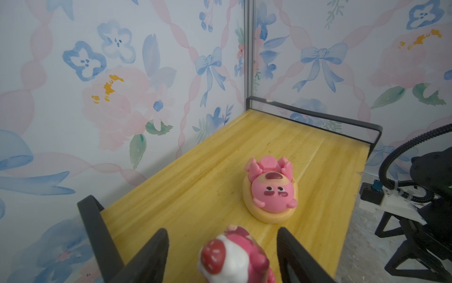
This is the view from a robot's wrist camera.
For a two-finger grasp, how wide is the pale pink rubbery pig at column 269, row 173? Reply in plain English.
36 mm, roughly.

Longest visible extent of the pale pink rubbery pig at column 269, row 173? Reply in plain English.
It measures roughly 52 mm.

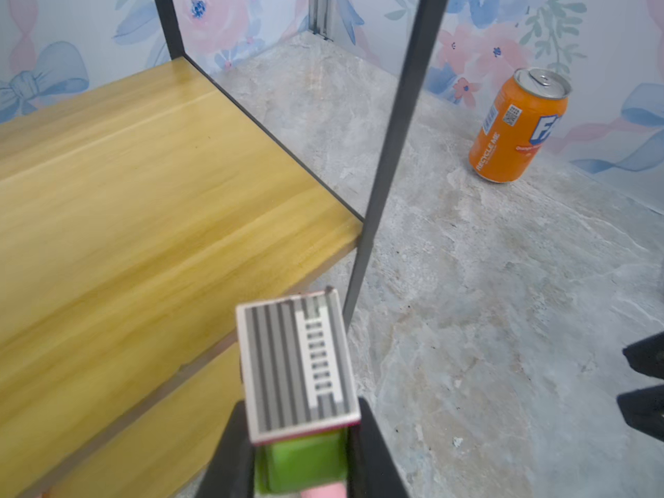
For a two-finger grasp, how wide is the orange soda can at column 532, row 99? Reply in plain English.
64 mm, roughly.

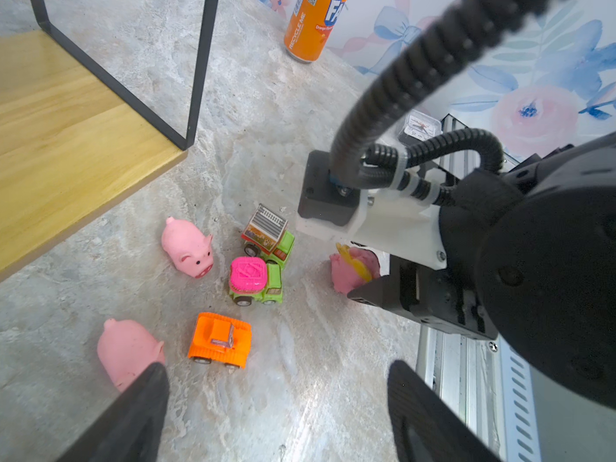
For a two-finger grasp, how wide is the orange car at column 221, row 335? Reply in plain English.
41 mm, roughly.

